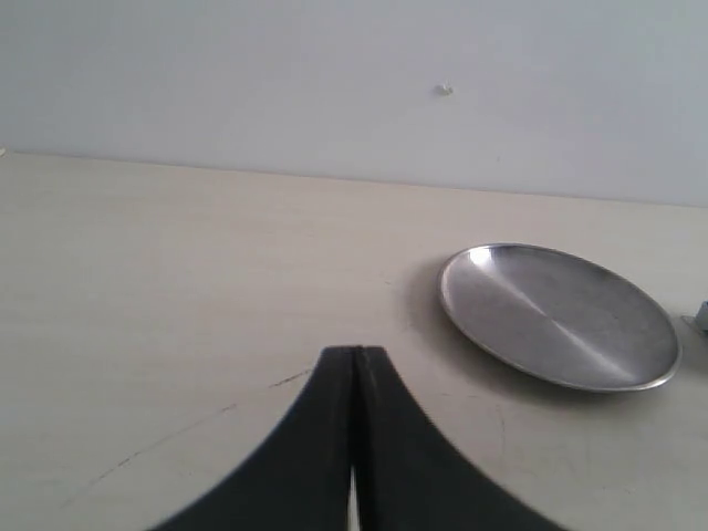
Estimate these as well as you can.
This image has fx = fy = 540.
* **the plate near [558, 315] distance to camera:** 47.7 centimeters
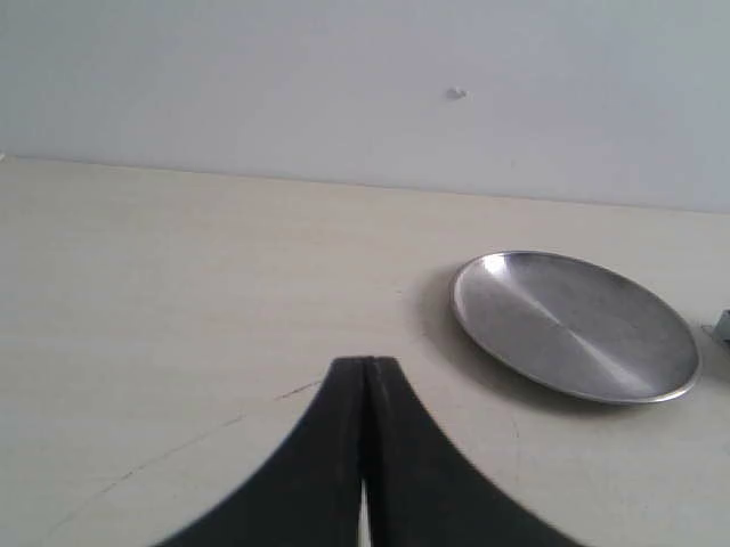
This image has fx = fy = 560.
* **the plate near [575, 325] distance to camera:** 47.7 centimeters
